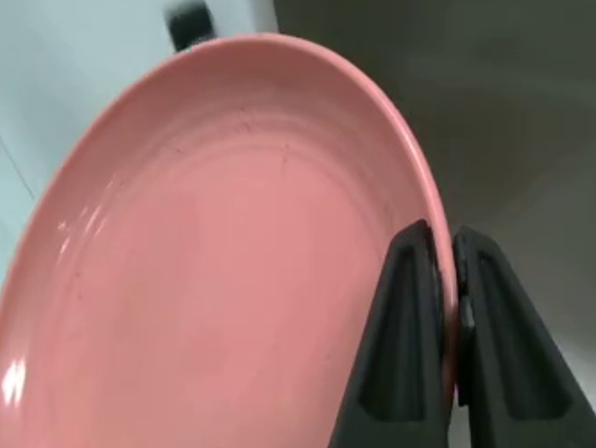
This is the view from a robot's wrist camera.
Please compute the straight-line distance between point (319, 348) and point (315, 83). Report lengths in centimeters. Use a full sentence.
Answer: Taking depth into account, point (319, 348) and point (315, 83) are 6.7 cm apart.
Please compute the straight-line distance between point (271, 104) and point (276, 336). Report lengths in centimeters. Use a full sentence.
Answer: Taking depth into account, point (271, 104) and point (276, 336) are 6.3 cm apart.
Please compute the straight-line distance between point (396, 275) and point (253, 13). Report lengths in centimeters. Use a full sentence.
Answer: Taking depth into account, point (396, 275) and point (253, 13) are 28.6 cm apart.
how far behind point (240, 364), depth-wise, is point (253, 13) in centimeters? Use a full sentence.
Answer: Along the optical axis, point (253, 13) is offset behind point (240, 364) by 19.4 cm.
Guess how far point (396, 275) is from the lens. Report lengths in centimeters. Use a full sentence.
Answer: From the lens, point (396, 275) is about 10.2 cm away.
Determine whether point (319, 348) is positioned at a distance of less than 6 cm from the camera. True or false?
Answer: False.
Along the viewing direction, how far away is point (315, 83) in centimeters? Use a full sentence.
Answer: The distance from the camera to point (315, 83) is 15.2 cm.
